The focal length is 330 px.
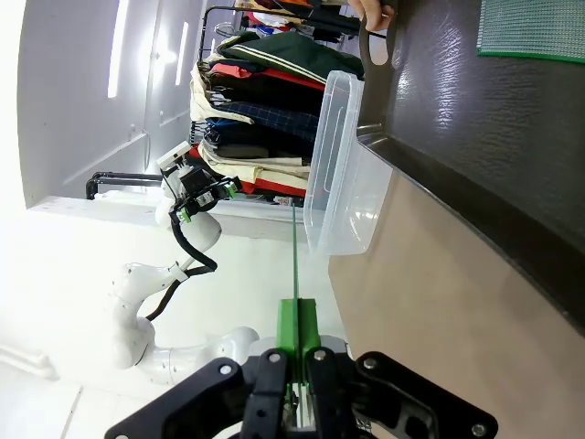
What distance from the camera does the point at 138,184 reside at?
80.06 inches

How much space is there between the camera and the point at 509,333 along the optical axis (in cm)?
22.5

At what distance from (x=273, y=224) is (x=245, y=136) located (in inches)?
23.19

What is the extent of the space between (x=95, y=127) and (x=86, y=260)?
4.515ft

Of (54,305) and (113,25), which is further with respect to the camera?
(113,25)

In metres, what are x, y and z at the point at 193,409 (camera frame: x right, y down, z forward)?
(-0.030, 0.055, 0.085)

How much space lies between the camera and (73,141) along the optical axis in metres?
2.172

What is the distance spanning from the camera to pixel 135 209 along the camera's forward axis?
1.925 m

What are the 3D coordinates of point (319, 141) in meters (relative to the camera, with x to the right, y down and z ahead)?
(0.053, -0.172, 0.644)

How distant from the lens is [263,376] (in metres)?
0.099

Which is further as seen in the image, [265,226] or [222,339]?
[265,226]

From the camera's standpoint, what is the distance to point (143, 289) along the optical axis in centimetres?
78.5

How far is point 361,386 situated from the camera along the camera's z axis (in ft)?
0.318

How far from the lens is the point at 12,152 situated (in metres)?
1.488

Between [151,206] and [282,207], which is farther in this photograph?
[282,207]

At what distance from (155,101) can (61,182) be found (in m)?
2.415

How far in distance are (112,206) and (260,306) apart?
116.3 centimetres
